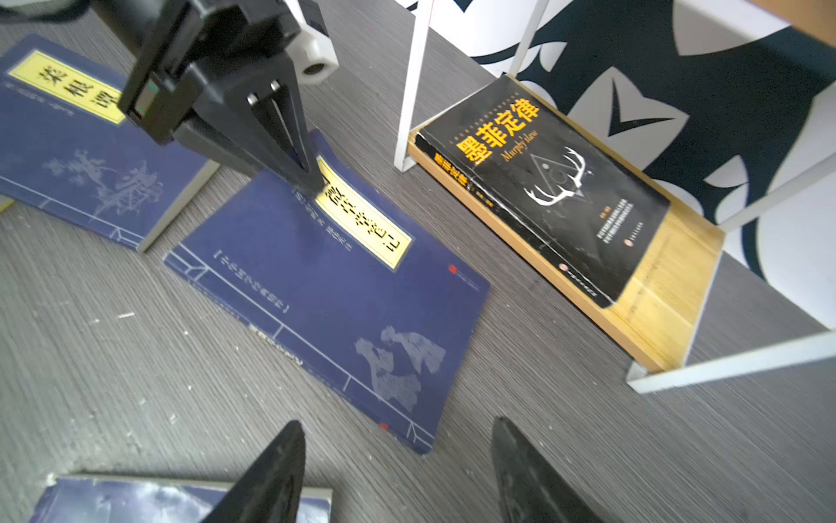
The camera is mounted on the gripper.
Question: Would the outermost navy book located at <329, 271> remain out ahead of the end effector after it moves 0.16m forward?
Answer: nope

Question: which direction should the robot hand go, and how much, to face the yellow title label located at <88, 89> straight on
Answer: left: 0.268m; up: 0.101m

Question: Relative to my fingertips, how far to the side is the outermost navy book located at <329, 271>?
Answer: left: 0.045m

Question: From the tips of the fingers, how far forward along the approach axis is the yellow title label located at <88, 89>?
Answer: roughly 0.234m

